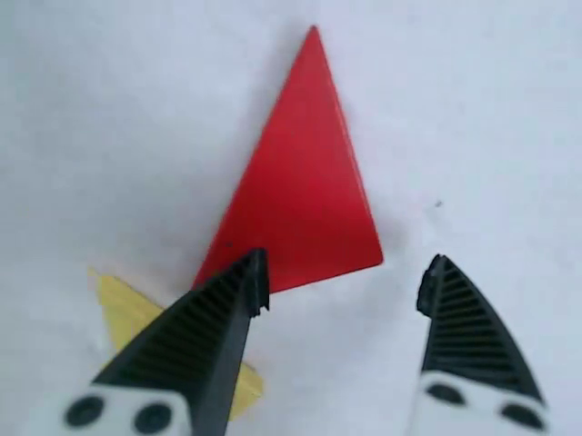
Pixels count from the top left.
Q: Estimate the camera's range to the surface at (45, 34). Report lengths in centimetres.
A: 11.0 cm.
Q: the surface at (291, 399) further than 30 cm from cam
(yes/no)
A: No.
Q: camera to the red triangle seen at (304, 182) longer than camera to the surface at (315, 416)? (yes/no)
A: No.
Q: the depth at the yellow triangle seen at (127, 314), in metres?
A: 0.145 m.
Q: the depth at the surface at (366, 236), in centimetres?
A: 13.1 cm.
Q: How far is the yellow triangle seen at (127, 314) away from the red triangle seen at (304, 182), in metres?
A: 0.079 m.
